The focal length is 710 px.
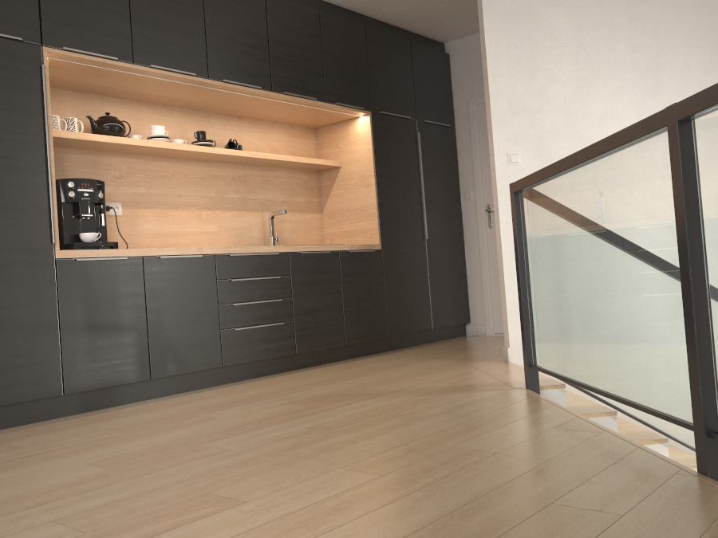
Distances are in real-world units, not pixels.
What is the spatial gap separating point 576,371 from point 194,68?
2880mm

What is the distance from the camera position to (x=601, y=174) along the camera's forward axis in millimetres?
2456

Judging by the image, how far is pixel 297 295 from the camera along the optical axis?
4831 millimetres

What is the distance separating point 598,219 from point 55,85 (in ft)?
10.8

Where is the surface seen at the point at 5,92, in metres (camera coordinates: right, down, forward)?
(-1.73, -0.87, 3.43)

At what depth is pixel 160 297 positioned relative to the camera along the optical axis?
13.2 ft

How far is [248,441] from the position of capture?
2729mm

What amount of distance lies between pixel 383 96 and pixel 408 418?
11.2 ft

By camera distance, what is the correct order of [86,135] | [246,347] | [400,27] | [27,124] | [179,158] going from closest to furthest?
[27,124] → [86,135] → [246,347] → [179,158] → [400,27]

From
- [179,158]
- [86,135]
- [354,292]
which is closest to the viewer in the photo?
[86,135]

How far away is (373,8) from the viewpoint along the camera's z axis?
18.1 feet

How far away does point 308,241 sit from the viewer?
5.78 metres

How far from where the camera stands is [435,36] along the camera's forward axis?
248 inches

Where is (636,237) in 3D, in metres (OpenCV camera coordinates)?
(0.87, -0.10, 2.24)

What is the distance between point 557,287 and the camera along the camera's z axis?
2.99 meters

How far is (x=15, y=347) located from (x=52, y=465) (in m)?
1.05

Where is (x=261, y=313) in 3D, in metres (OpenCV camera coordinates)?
(-0.63, 0.29, 4.57)

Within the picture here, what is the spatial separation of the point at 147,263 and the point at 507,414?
7.18 feet

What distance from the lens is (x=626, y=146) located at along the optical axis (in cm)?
225

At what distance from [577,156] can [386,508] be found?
1479 mm

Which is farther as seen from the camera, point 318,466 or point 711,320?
point 318,466

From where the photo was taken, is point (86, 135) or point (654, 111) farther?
point (654, 111)

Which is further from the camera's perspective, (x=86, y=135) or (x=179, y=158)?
(x=179, y=158)
